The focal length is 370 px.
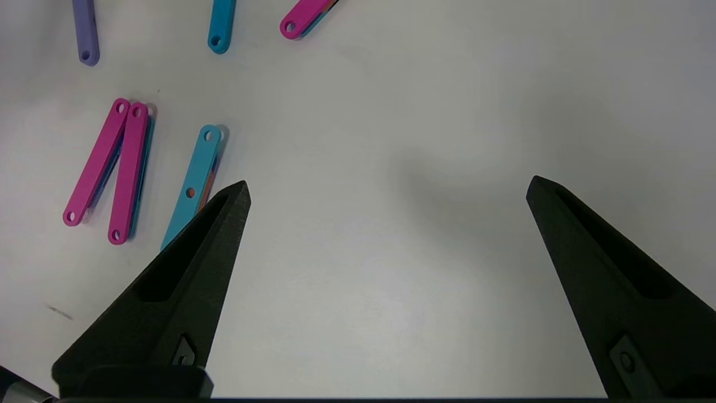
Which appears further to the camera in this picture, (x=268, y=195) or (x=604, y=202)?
(x=268, y=195)

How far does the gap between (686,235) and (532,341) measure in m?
0.12

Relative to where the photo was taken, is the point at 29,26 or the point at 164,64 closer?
the point at 164,64

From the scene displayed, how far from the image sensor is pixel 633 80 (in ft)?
0.79

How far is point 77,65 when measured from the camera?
14.45 inches

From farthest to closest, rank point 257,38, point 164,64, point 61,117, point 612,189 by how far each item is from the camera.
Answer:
point 61,117 > point 164,64 > point 257,38 > point 612,189

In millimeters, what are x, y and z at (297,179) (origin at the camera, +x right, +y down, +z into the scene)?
(-51, -22, 293)

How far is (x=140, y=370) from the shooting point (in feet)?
0.20

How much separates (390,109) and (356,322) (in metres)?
0.16

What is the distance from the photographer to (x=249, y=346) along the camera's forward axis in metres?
0.29

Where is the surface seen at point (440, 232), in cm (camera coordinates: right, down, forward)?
(5.7, 1.8, 26.1)

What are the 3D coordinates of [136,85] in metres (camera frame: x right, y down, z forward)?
(-0.214, -0.116, 0.345)

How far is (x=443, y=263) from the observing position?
0.849 feet

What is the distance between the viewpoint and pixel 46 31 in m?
0.38

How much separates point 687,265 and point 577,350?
8.4 centimetres

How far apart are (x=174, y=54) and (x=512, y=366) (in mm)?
381

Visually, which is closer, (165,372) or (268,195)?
(165,372)

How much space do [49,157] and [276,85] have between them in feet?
0.84

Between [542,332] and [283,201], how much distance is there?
21.0 cm

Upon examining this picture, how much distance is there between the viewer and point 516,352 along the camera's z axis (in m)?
0.24

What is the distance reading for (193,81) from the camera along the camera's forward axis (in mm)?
328

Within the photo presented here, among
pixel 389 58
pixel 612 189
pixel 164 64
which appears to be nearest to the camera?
pixel 612 189

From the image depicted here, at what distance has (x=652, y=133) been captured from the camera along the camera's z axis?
0.768ft
